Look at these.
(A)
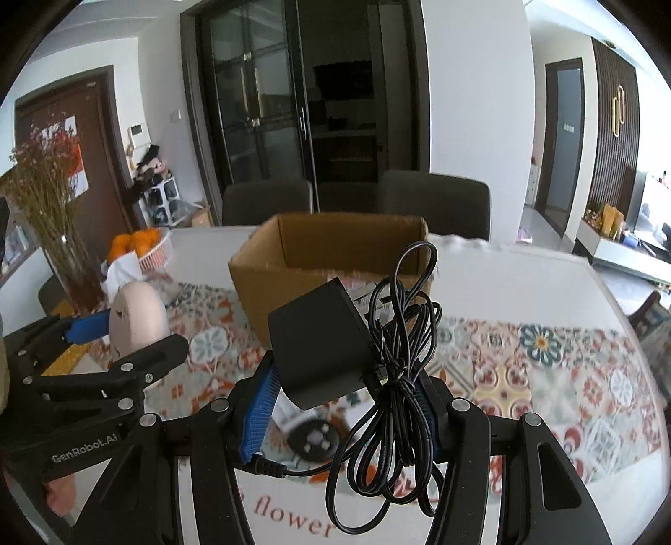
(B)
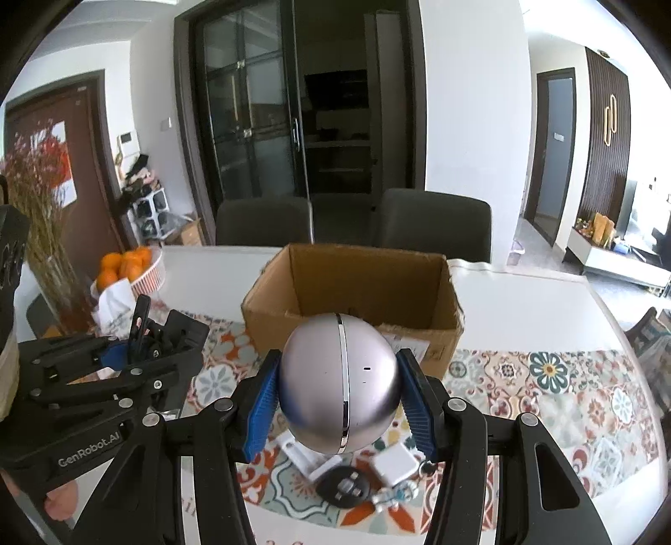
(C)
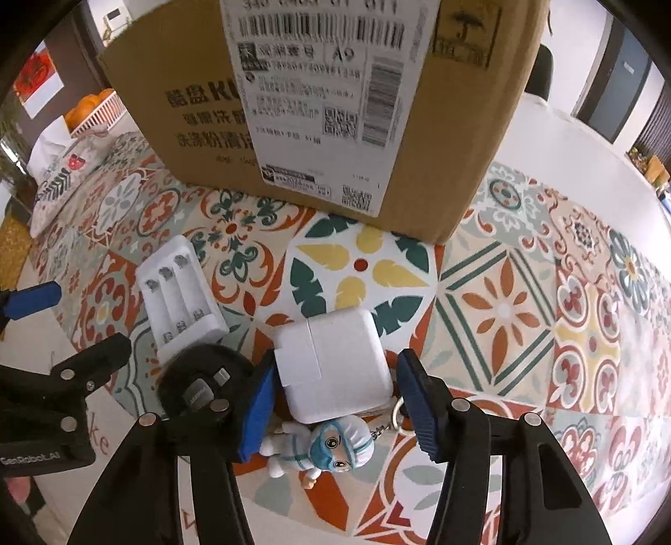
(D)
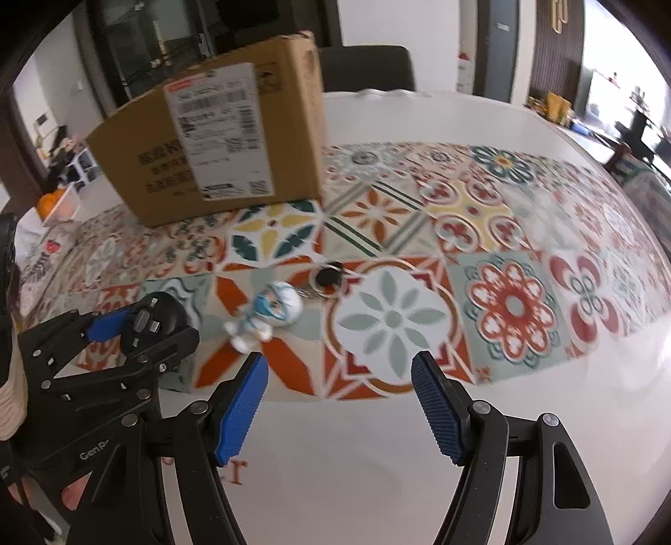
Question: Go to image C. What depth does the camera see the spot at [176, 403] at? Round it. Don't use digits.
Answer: ten centimetres

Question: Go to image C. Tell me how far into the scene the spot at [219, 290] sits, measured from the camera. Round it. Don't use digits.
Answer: fifteen centimetres

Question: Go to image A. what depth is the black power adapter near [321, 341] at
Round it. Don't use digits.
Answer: eleven centimetres

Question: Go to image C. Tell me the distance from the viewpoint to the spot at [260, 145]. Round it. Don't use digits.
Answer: twelve centimetres

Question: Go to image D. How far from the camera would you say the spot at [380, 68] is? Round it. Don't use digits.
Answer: fifty-two centimetres

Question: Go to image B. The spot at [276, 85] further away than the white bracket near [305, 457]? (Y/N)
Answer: Y

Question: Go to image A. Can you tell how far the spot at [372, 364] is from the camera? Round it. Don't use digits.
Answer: ten centimetres

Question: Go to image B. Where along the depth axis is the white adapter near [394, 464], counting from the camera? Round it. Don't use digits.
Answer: twenty-three centimetres

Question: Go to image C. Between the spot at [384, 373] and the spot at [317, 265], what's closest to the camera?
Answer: the spot at [384, 373]

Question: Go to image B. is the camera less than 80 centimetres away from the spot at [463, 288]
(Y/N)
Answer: Y

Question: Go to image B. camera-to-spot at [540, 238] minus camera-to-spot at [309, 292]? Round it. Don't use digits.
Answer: one hundred ninety-six centimetres

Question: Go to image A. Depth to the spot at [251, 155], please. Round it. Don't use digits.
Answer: one hundred fifty-eight centimetres

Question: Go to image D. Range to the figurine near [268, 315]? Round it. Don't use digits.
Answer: fifteen centimetres

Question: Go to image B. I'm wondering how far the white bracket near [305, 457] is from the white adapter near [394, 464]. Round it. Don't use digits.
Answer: eleven centimetres

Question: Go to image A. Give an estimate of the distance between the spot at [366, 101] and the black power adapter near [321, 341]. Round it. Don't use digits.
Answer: three hundred five centimetres

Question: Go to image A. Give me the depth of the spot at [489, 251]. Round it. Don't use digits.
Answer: fifty-six centimetres

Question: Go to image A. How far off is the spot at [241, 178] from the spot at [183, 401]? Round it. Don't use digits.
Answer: one hundred eighty centimetres

